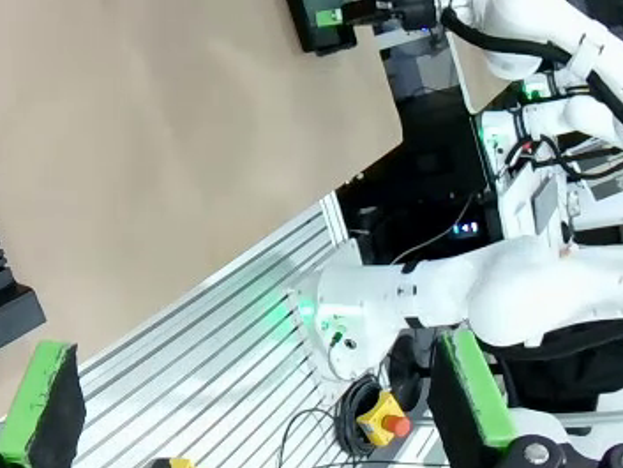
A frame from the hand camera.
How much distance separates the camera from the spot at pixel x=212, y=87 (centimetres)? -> 74.8
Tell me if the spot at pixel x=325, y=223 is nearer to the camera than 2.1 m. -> yes
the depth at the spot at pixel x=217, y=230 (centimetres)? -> 72.9
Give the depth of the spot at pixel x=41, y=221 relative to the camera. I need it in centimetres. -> 53.3
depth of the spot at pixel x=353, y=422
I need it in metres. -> 1.184
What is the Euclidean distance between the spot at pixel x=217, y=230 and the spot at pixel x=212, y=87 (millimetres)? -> 173
